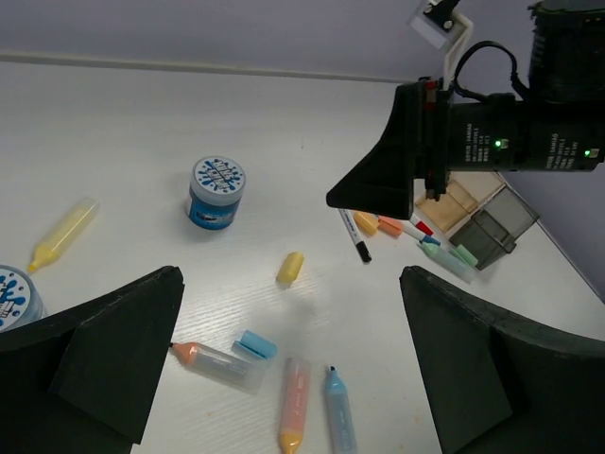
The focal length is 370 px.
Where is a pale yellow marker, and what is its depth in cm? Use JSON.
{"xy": [58, 240], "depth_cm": 38.2}
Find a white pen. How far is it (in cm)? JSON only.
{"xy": [366, 253], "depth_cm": 53.3}
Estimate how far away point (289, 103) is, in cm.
68.3
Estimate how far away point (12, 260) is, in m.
0.365
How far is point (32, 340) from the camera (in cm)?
7.5
